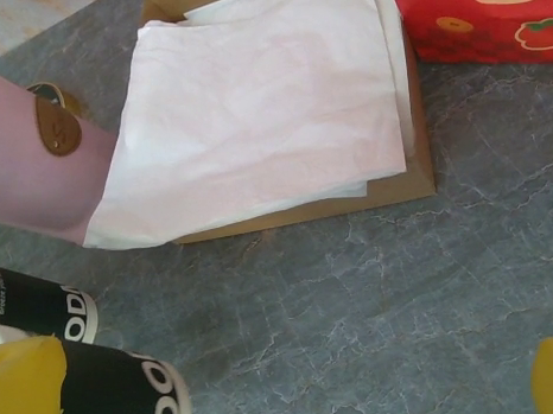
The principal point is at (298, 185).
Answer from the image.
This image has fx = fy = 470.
<question>how far is the cup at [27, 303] from the camera along each axis (x right, y down, z forward)? give three numbers in m.</question>
<answer>(-0.194, 0.084, 0.330)</answer>
